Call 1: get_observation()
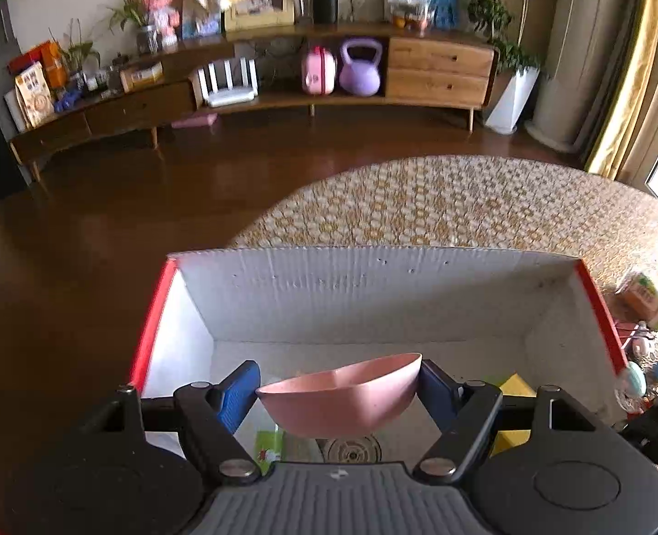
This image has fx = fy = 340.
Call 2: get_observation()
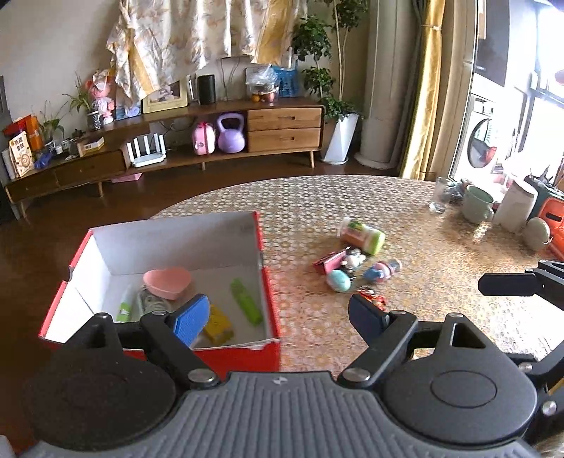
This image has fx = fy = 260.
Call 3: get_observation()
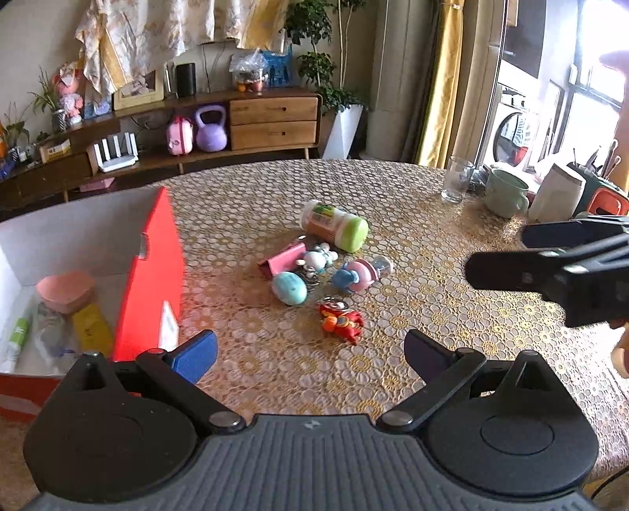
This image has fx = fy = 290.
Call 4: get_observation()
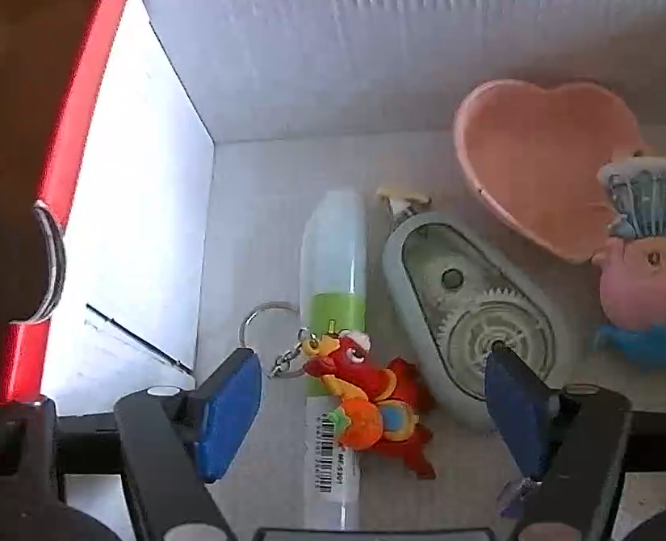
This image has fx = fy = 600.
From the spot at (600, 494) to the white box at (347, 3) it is 0.16 m.
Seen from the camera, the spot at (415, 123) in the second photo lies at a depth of 1.48 m.
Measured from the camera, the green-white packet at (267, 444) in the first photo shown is 0.20 m away.
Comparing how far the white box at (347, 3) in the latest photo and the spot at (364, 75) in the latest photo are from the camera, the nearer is the white box at (347, 3) in the latest photo.
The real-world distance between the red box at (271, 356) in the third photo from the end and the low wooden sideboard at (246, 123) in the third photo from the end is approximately 1.56 m.
